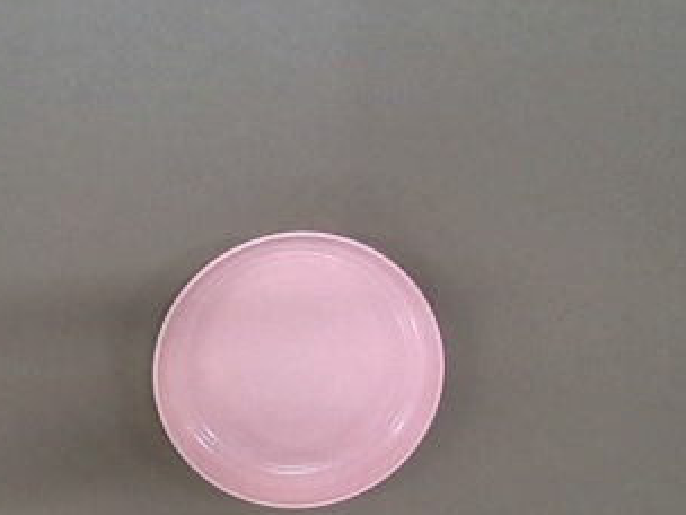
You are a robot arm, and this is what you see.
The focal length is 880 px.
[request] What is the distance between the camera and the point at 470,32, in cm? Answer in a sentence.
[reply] The point at 470,32 has a depth from the camera of 59 centimeters.
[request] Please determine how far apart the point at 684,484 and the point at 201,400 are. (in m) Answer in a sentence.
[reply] Going straight from the point at 684,484 to the point at 201,400 covers 0.37 meters.
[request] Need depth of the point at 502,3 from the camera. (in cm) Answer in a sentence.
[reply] The point at 502,3 lies at roughly 59 centimeters from the camera.
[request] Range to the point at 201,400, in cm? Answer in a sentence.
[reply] From the lens, the point at 201,400 is about 60 centimeters away.
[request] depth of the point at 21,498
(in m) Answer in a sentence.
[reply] The point at 21,498 lies at roughly 0.60 meters from the camera.
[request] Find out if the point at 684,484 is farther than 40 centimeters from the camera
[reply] Yes.
